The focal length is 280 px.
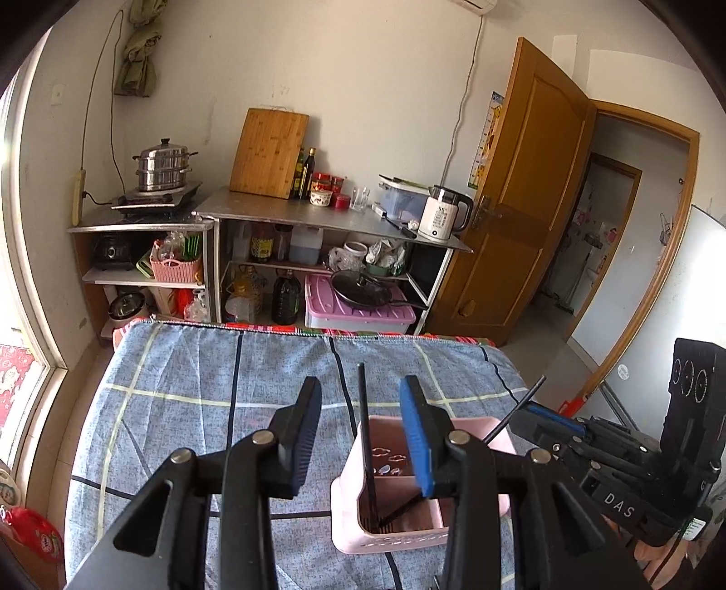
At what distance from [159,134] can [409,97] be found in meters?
1.313

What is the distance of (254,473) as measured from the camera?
62 millimetres

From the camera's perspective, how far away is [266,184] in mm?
1196

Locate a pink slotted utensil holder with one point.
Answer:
(386, 540)

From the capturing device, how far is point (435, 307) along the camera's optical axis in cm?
153.3

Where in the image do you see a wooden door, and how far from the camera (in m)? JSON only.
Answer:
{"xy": [522, 204], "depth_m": 1.250}

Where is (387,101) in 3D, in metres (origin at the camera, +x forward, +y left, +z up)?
(1.135, -0.149, 1.086)

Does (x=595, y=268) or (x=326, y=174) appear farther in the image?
(x=595, y=268)

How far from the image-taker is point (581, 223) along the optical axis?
2.588m

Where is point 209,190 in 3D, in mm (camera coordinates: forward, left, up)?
(1188, 766, 622)

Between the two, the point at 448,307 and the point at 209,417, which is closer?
the point at 209,417

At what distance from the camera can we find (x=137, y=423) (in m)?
0.253

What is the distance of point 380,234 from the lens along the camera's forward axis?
109.4 centimetres

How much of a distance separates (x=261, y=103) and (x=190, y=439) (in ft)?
4.617

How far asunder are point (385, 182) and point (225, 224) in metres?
0.756

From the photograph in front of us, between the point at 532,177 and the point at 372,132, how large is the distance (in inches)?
34.72

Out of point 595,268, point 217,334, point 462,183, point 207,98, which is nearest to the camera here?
point 217,334

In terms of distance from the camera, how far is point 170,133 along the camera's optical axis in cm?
94.3

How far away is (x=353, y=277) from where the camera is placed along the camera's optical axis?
1.361 meters

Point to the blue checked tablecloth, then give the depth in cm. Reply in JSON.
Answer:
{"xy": [204, 386], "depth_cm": 34.3}
